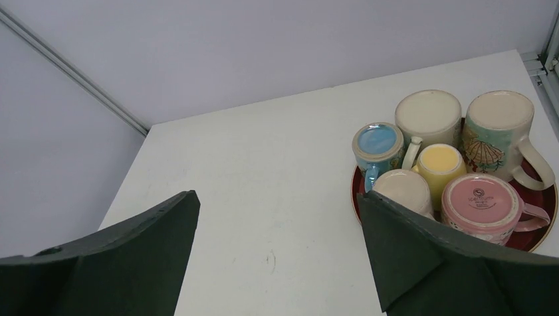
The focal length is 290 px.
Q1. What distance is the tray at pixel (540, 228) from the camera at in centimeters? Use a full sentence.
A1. From the lens, the tray at pixel (540, 228) is about 40.5 centimetres away.

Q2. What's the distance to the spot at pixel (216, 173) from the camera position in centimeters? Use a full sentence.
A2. Looking through the camera, the spot at pixel (216, 173) is about 77.3 centimetres away.

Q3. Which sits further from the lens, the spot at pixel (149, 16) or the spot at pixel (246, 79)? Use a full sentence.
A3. Comparing the spot at pixel (246, 79) with the spot at pixel (149, 16), the object at greater depth is the spot at pixel (246, 79).

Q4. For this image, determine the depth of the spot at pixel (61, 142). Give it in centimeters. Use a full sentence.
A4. The estimated depth of the spot at pixel (61, 142) from the camera is 85.3 centimetres.

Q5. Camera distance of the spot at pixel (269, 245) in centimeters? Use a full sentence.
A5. From the look of it, the spot at pixel (269, 245) is 58.4 centimetres from the camera.

